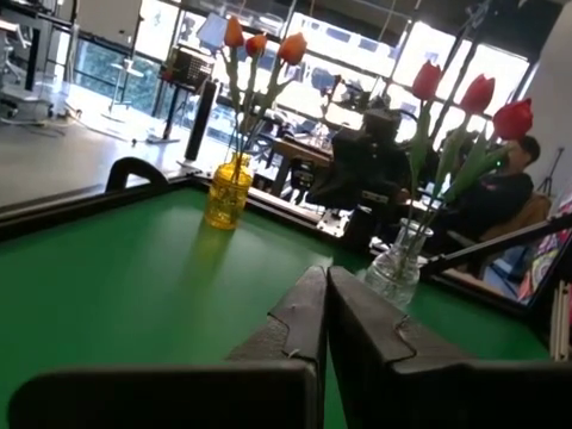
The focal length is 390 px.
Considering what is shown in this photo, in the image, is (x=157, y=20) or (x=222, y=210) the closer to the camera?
(x=222, y=210)

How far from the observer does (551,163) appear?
14.555ft

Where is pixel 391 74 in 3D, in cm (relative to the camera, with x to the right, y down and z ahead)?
(123.3, -163.7, 450.7)

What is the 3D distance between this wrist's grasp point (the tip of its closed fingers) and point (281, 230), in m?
0.636

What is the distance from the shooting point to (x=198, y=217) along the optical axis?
659 mm

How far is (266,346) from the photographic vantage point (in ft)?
0.203

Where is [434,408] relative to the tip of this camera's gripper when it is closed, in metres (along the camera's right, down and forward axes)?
(0.005, 0.002, -0.066)

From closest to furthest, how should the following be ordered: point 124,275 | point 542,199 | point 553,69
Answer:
point 124,275 → point 542,199 → point 553,69

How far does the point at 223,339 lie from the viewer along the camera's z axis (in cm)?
38.0

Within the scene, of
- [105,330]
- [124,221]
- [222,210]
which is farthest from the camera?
[222,210]

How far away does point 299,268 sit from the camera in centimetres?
60.2

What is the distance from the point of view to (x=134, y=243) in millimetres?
501

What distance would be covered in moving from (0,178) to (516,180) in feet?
10.380

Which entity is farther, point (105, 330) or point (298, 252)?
point (298, 252)

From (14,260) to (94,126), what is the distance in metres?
4.418

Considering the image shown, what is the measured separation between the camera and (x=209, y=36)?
14.843ft

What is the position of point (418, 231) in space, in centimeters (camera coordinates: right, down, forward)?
(18.2, 2.4, 52.7)

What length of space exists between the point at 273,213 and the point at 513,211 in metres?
2.018

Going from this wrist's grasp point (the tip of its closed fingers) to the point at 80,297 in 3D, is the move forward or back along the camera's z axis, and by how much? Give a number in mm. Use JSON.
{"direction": "forward", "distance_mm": 259}

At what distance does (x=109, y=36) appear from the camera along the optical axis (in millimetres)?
4649

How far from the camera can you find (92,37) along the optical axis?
4.648m

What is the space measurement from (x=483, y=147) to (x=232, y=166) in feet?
1.221

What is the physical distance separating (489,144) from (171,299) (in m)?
0.410

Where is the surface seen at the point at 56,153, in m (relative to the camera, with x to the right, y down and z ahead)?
(-1.889, -0.504, 3.180)

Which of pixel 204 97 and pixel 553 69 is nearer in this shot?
pixel 204 97

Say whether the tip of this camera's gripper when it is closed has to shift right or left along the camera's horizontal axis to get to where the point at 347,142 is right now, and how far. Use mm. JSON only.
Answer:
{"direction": "right", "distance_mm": 81}

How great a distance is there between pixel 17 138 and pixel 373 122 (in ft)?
11.510
